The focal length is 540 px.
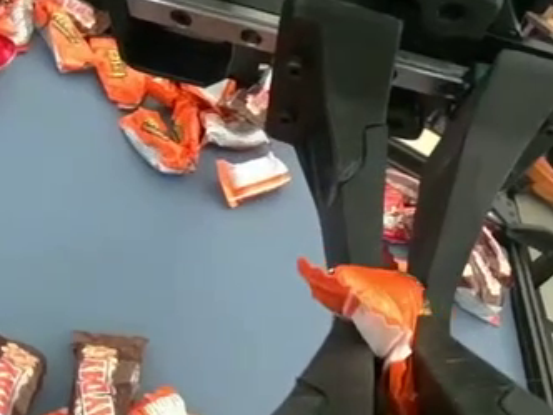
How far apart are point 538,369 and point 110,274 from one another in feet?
1.239

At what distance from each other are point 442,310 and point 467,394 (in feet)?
0.184

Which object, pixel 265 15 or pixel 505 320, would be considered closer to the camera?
pixel 265 15

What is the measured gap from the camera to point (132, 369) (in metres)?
0.299

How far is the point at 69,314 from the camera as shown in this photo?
32.6 cm

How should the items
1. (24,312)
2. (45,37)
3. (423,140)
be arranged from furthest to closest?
(423,140)
(45,37)
(24,312)

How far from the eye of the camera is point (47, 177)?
39.0 cm

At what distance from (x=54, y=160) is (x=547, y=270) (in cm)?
54.6

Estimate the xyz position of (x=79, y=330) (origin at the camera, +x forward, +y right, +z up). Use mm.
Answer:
(314, -110, -70)

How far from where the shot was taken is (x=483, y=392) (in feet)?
0.225

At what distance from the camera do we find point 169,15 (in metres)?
0.157

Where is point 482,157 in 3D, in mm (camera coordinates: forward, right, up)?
(133, 53, 13)

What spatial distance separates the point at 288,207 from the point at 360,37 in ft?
1.174

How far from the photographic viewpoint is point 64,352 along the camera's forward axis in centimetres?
30.9

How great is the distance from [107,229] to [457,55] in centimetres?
28.9

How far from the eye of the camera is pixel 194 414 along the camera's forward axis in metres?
0.314

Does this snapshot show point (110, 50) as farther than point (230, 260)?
Yes

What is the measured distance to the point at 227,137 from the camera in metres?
0.488

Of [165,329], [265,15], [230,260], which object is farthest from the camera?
[230,260]

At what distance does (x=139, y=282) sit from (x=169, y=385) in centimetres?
7.5

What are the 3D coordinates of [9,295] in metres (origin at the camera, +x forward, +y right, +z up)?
(0.319, -0.150, -0.051)

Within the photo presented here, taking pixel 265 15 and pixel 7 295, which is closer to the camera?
pixel 265 15

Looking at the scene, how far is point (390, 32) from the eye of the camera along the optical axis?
0.423 ft
